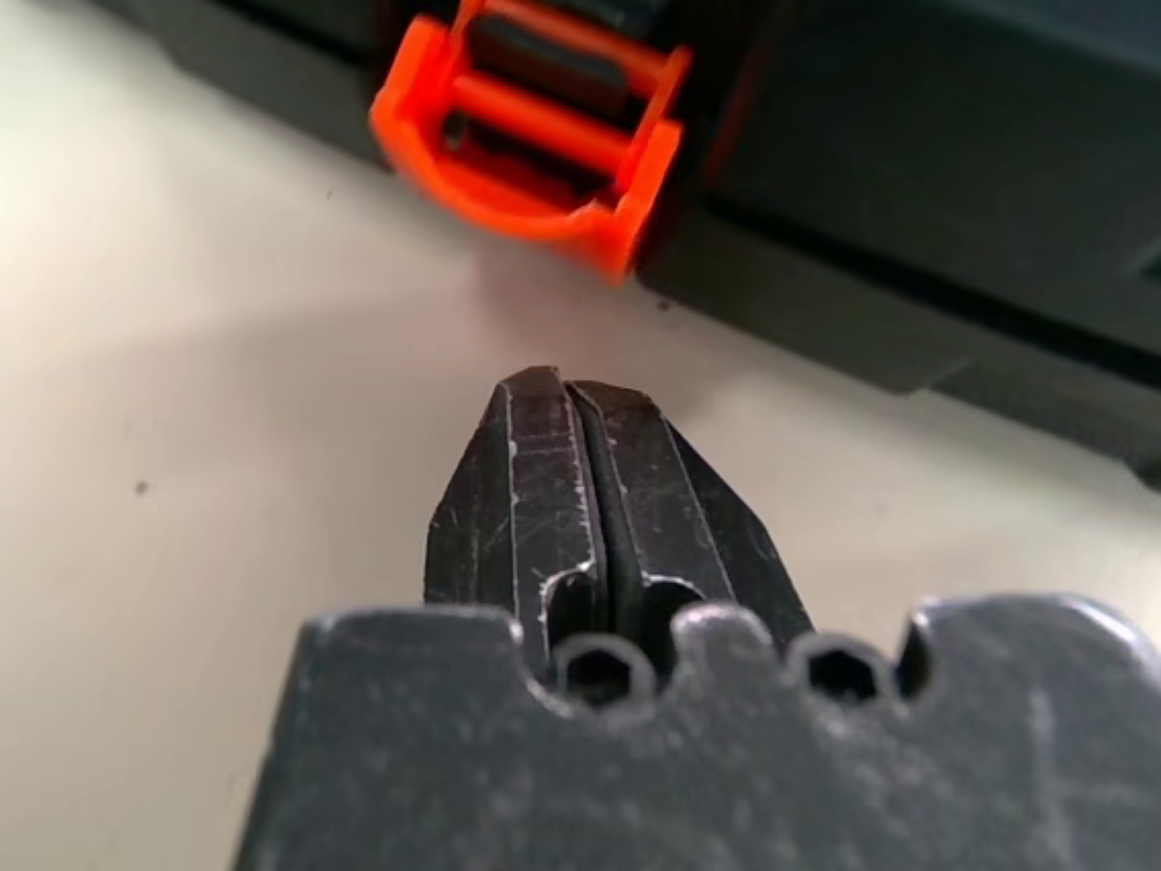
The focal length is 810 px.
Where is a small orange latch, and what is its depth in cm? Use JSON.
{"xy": [438, 84], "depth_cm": 7.9}
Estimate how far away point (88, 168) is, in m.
0.119
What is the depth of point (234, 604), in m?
0.097
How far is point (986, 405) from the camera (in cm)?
10.6
